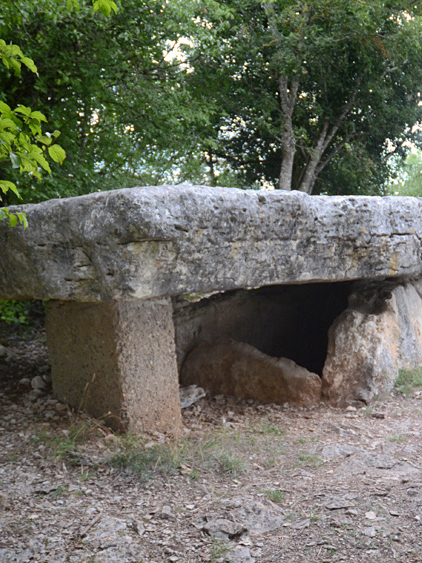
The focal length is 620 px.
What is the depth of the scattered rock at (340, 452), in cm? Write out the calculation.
Edges: (320, 454), (357, 447)
Real size ≈ 24.4 cm
Size in the image = sqrt((357 - 320)^2 + (454 - 447)^2) = 38 px
Depth = focal length * real size / size in the image = 620 * 24.4 / 38 = 398.1 cm
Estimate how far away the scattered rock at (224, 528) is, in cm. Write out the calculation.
Edges: (195, 524), (247, 531)
Real size ≈ 25.2 cm
Size in the image = sqrt((247 - 195)^2 + (531 - 524)^2) = 52 px
Depth = focal length * real size / size in the image = 620 * 25.2 / 52 = 300.5 cm
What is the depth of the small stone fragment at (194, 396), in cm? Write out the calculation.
Edges: (179, 394), (206, 394)
Real size ≈ 22.7 cm
Size in the image = 206 - 179 = 27 px
Depth = focal length * real size / size in the image = 620 * 22.7 / 27 = 521.3 cm
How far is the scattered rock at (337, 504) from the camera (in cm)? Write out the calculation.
Edges: (325, 506), (354, 504)
Real size ≈ 15.1 cm
Size in the image = sqrt((354 - 325)^2 + (506 - 504)^2) = 29 px
Depth = focal length * real size / size in the image = 620 * 15.1 / 29 = 322.8 cm
